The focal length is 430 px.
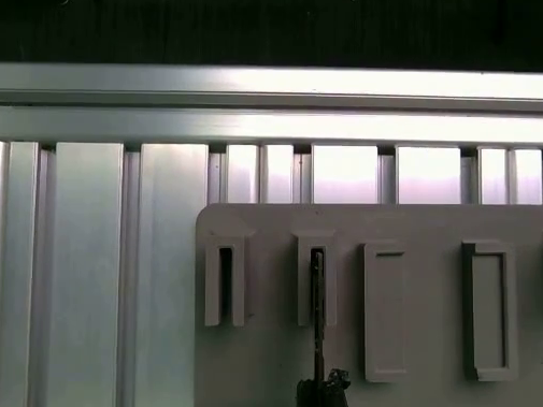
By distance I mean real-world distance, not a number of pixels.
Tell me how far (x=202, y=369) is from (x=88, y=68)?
147mm

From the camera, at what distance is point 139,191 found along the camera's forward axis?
198mm

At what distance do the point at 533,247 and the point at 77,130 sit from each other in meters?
0.216

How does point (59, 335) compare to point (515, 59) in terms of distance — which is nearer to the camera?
point (59, 335)

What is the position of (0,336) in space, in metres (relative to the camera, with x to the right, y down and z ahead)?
(-0.122, 0.060, 0.194)

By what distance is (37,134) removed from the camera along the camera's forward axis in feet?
0.656

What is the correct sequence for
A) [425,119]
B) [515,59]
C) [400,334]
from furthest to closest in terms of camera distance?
[515,59] > [425,119] > [400,334]

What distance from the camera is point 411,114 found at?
20.0cm

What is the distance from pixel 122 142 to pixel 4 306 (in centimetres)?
9.1

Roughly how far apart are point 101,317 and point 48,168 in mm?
74

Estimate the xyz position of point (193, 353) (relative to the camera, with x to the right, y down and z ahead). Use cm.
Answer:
(-3.5, 6.7, 19.0)

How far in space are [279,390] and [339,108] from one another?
0.131m

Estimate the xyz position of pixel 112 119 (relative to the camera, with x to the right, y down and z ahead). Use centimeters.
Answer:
(-7.3, -3.9, 20.1)

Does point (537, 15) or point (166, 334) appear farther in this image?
point (537, 15)

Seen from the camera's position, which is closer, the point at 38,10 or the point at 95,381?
the point at 95,381

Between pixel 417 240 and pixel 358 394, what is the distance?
0.241 feet

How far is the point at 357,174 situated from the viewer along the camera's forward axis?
0.647 feet

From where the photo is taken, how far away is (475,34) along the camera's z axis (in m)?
1.040

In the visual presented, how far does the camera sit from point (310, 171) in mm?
199

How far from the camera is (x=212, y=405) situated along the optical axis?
185mm

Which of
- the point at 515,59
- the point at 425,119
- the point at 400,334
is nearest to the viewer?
the point at 400,334

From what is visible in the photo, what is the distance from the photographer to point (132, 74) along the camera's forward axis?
201 millimetres

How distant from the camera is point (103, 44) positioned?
3.419 ft
